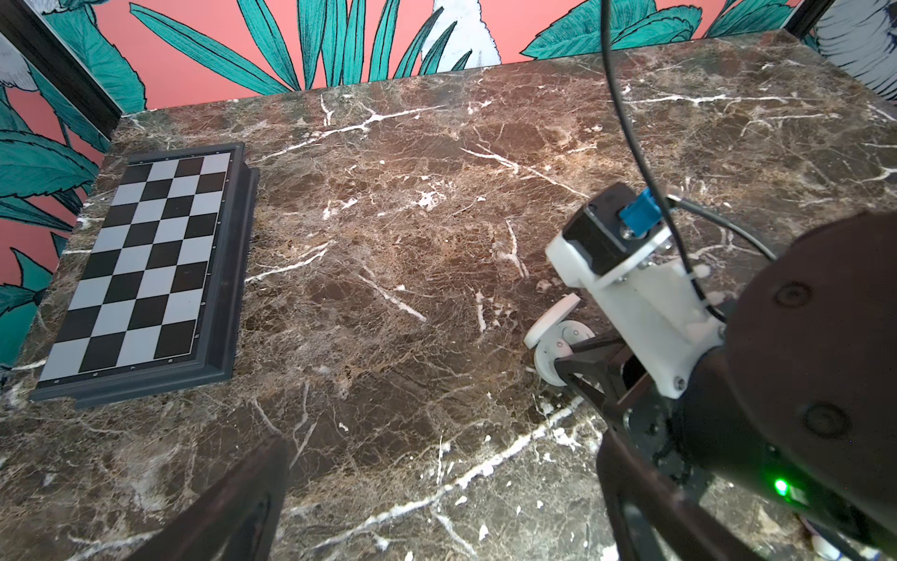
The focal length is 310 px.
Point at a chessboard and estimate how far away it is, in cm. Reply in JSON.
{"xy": [147, 332], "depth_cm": 25.8}
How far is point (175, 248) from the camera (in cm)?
29.8
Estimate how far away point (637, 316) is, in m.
0.155
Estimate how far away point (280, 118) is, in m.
0.448
